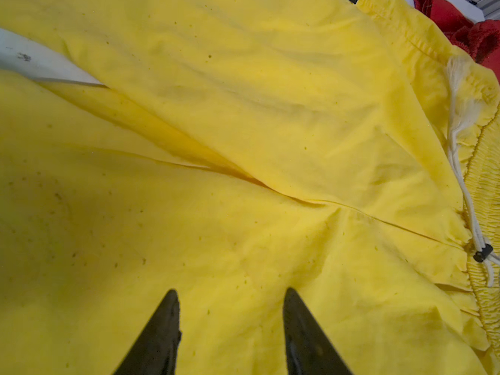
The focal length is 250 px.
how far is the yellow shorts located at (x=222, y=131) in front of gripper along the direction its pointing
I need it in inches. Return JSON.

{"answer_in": 4.2}

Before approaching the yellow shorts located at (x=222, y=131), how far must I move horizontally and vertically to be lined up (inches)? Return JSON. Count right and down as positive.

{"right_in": -0.1, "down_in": -0.8}

